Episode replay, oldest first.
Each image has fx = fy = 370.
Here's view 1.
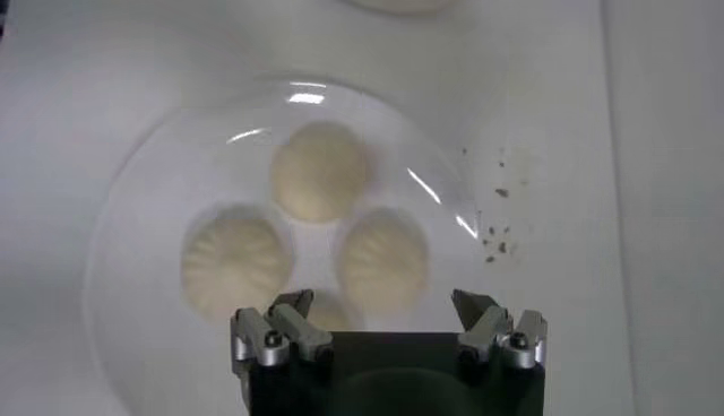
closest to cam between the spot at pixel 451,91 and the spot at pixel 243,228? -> spot at pixel 243,228
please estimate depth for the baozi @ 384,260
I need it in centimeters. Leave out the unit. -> 33
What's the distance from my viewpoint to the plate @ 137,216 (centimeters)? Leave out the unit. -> 28
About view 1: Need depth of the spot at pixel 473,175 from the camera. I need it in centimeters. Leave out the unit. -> 36
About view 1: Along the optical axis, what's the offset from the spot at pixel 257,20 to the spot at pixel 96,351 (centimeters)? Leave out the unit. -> -6
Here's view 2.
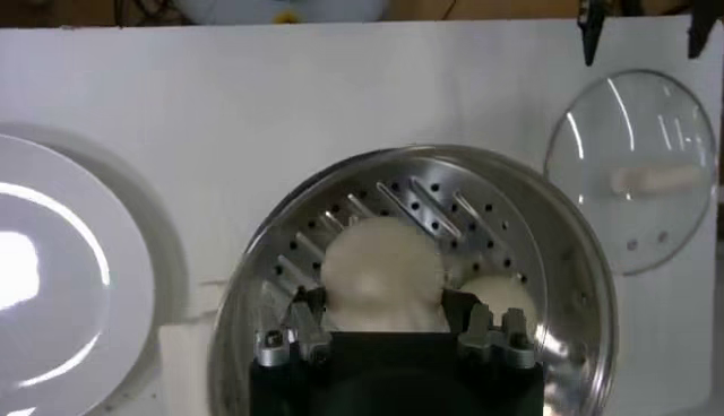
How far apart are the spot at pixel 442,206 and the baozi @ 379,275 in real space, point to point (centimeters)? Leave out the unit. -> 12
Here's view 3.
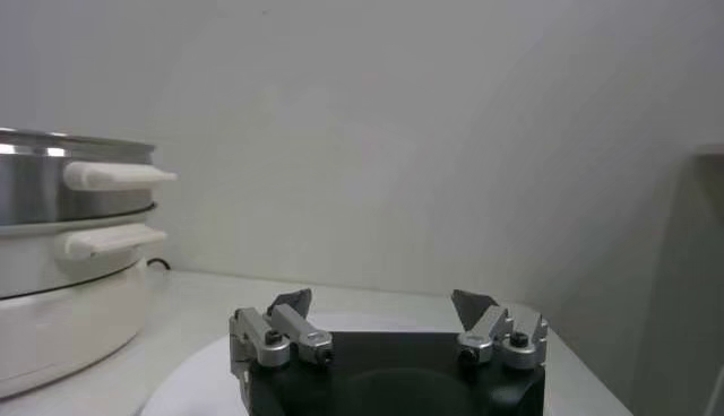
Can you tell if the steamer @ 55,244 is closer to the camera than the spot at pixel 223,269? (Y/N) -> Y
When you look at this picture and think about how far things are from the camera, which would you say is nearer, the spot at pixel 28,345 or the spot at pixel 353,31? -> spot at pixel 28,345
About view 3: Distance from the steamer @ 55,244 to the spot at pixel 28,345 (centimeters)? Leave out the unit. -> 9
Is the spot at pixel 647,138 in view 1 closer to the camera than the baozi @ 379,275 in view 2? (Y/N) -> N
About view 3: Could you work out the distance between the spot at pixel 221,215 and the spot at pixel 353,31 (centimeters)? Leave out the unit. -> 39
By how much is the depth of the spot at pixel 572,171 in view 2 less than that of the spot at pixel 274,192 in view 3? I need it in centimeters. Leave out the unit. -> 15
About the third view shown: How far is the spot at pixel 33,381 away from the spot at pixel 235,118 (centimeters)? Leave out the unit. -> 45
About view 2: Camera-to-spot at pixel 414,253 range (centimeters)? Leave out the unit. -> 23
